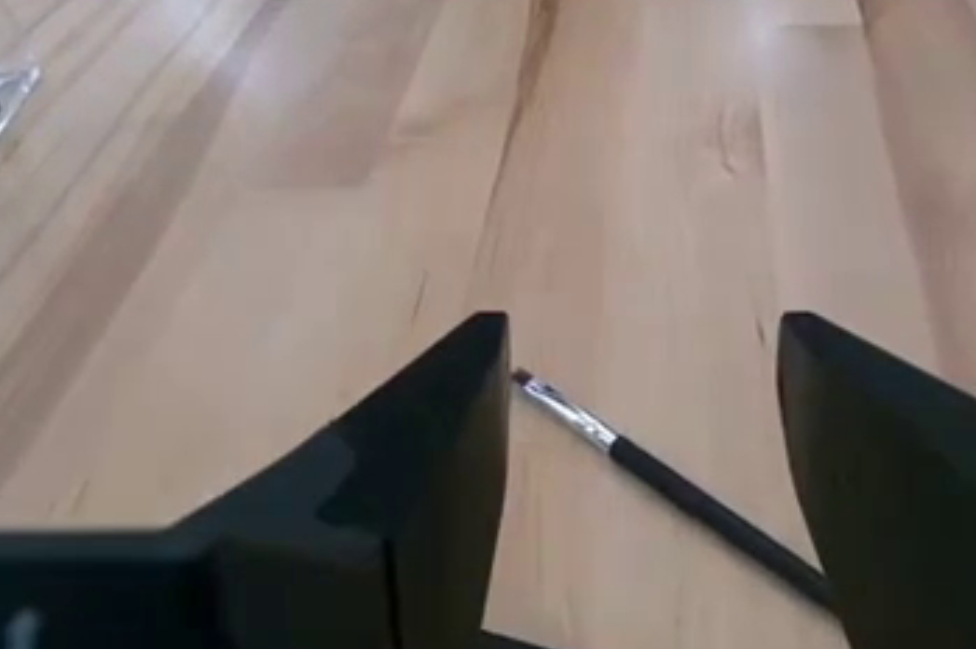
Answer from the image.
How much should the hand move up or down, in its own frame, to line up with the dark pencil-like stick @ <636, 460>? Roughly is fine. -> 0.08 metres down
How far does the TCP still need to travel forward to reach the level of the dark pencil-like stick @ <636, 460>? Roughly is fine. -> 0.09 metres
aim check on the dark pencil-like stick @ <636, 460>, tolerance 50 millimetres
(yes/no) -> no
